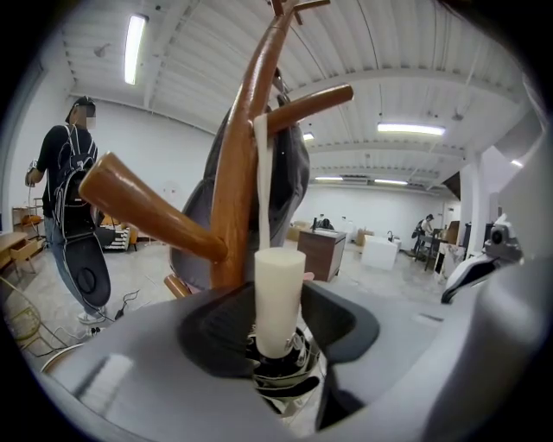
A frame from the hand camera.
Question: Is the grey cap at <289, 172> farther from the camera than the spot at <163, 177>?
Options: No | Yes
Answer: No

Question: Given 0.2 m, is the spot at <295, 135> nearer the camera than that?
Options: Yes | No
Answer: Yes

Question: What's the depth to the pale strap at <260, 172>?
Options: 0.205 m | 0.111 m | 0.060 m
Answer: 0.111 m

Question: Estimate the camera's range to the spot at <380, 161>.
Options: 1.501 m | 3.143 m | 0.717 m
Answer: 3.143 m

